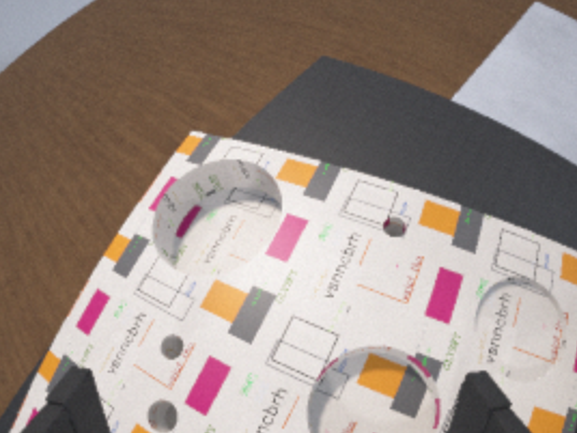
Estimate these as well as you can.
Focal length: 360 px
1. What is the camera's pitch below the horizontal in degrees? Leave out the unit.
56
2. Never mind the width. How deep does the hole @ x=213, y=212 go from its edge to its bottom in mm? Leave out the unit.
21
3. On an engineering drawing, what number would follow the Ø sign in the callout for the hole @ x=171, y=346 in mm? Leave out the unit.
9
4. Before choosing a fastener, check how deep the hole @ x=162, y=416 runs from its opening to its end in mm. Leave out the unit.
13
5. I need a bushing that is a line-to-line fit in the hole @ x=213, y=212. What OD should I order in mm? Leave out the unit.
54
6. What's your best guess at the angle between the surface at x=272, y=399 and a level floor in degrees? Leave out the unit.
0
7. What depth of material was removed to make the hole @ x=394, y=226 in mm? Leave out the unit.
13
